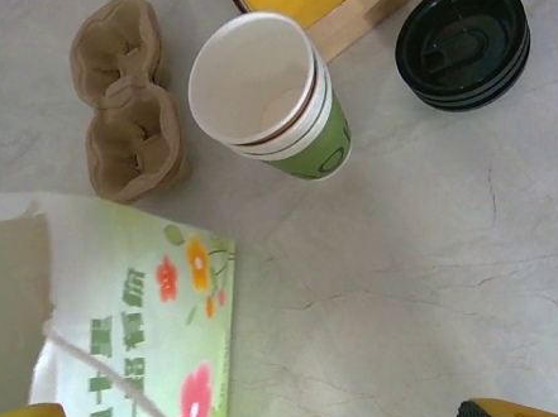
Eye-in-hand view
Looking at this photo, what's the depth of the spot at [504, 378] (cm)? 35.4 centimeters.
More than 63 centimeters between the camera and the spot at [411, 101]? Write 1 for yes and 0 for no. 0
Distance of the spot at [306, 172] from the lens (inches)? 15.8 inches.
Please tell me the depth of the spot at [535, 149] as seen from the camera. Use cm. 38.0 centimeters.
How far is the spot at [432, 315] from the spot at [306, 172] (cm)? 14.7 centimeters.
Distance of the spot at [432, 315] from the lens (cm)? 38.2 centimeters.
